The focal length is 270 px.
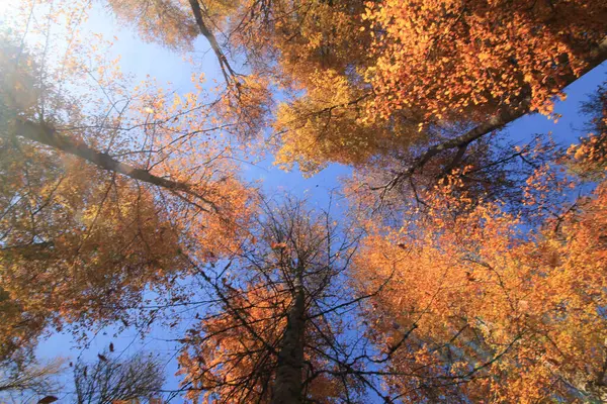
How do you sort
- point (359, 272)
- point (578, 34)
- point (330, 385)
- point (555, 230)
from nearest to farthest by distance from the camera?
1. point (578, 34)
2. point (330, 385)
3. point (555, 230)
4. point (359, 272)

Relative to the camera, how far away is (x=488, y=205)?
9945 millimetres

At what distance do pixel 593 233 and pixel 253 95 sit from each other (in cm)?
1182

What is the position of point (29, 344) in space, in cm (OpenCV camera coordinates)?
(-832, 435, 808)

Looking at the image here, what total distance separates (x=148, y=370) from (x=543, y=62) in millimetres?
14006

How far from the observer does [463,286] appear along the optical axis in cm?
985

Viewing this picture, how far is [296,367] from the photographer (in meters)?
3.15

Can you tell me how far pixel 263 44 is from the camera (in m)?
9.95

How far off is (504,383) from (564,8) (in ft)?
32.2

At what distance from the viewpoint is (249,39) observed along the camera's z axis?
9164 millimetres

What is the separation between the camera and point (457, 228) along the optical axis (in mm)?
10062

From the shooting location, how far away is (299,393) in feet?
9.27

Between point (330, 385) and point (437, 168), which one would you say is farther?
point (437, 168)

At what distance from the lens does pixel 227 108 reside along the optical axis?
32.3ft

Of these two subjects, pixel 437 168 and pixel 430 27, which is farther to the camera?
pixel 437 168

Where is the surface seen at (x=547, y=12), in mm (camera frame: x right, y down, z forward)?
(4243, -3294, 4613)

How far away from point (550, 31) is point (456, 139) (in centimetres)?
440

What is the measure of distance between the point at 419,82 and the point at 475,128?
3440 millimetres

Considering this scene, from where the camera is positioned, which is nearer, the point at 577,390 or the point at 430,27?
the point at 430,27

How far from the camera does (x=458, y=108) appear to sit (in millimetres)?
9570

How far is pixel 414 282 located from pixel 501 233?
3.58 meters

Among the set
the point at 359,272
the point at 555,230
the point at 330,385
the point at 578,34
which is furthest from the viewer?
the point at 359,272

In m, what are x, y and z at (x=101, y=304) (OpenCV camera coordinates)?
(-5.89, 2.99, 7.75)
